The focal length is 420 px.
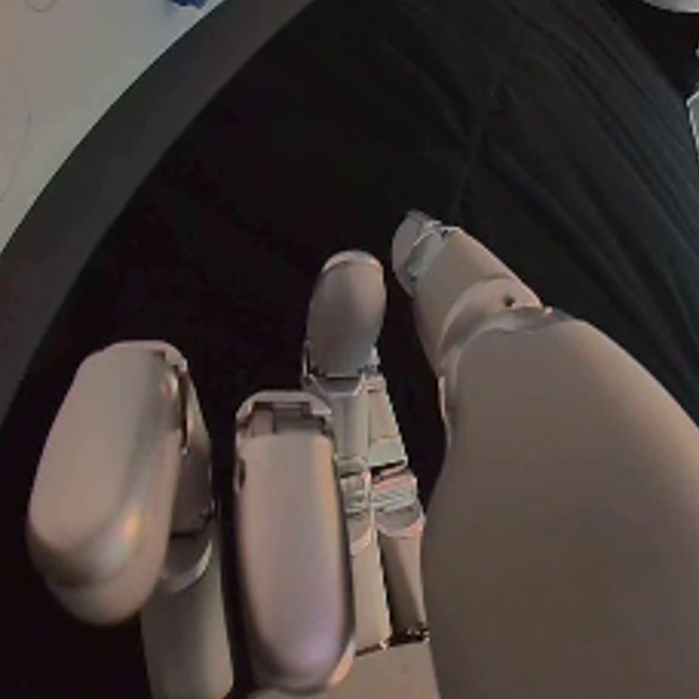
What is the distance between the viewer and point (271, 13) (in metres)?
0.377

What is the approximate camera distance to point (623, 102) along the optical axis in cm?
138.0

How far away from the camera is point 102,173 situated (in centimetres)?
25.3

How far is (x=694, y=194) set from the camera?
4.790ft

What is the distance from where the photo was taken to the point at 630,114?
137.1 cm

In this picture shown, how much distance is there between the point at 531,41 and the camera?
118.3cm

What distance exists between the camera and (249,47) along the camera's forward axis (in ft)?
1.250

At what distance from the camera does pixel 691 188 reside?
146.0 cm

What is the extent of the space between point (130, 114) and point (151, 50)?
1.57 inches

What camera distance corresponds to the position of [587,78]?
1292 mm

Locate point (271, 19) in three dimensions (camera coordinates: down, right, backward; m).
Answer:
(-0.269, -0.093, -0.386)

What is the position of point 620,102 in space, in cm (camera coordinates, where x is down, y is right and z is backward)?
(-87.1, 107.0, -136.7)

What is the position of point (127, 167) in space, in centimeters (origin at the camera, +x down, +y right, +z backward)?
(-10.8, -16.8, -28.5)
